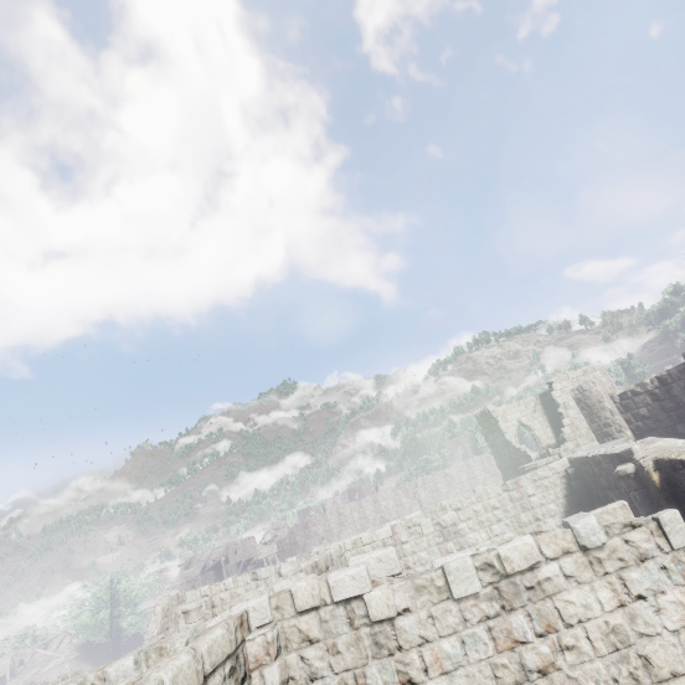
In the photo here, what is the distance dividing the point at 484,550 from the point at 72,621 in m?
73.8

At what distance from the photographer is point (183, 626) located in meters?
14.6

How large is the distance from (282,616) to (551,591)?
3.97 meters

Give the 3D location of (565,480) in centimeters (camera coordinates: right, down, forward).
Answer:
(828, 518, 1417)

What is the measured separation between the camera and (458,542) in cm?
1411

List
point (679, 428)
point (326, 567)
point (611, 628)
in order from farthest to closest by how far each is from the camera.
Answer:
point (679, 428)
point (326, 567)
point (611, 628)

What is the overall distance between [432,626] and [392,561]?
1037 mm

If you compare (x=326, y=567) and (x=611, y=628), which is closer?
(x=611, y=628)

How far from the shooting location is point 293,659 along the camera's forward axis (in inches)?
226

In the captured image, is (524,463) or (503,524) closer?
(503,524)

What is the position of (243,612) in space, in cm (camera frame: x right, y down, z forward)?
(-144, 401, 590)

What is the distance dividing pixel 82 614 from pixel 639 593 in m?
74.8

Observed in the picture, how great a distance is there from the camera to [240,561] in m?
66.0

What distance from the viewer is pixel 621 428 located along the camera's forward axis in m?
15.4

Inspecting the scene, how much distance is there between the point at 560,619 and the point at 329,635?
3284 millimetres

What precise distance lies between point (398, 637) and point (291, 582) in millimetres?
1948

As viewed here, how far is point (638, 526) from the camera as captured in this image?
5555 millimetres

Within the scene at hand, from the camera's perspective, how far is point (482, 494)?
14546mm

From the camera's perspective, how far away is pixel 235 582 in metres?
15.1

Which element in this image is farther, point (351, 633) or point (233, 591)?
point (233, 591)

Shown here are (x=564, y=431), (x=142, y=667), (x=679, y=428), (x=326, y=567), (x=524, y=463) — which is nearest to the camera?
(x=142, y=667)

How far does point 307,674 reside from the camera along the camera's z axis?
18.5 ft

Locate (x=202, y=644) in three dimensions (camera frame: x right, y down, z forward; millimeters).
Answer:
(-1656, 3640, 4799)
